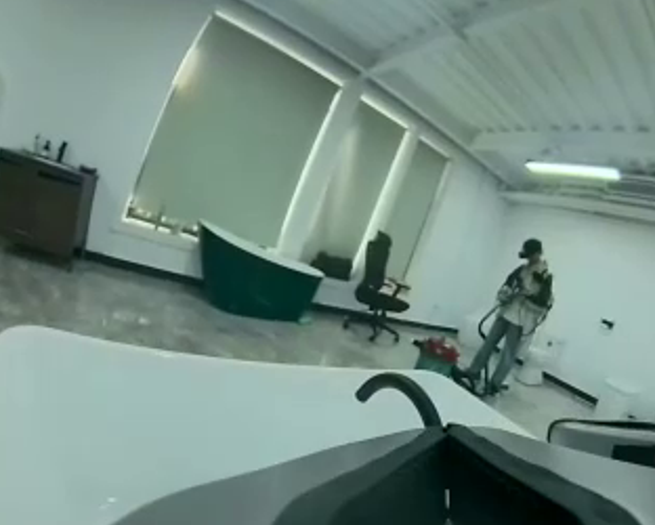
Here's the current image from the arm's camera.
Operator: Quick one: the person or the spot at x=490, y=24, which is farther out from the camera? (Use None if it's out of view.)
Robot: The person.
